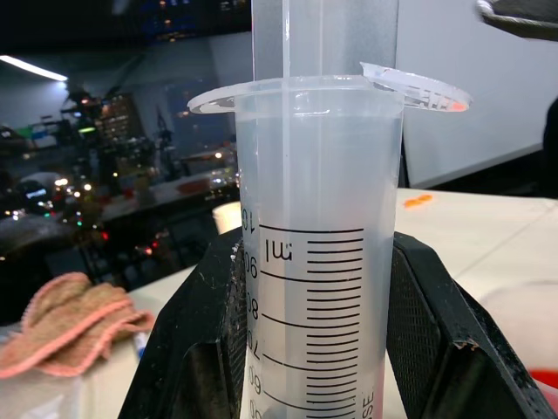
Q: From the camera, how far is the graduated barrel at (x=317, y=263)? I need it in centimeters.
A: About 7.3 cm
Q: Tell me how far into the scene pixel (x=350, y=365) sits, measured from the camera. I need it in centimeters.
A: About 7.8 cm
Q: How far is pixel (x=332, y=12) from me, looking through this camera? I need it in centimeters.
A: About 7.0 cm
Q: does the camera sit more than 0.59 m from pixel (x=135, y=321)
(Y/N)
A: N
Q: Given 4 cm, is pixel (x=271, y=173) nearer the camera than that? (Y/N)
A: N
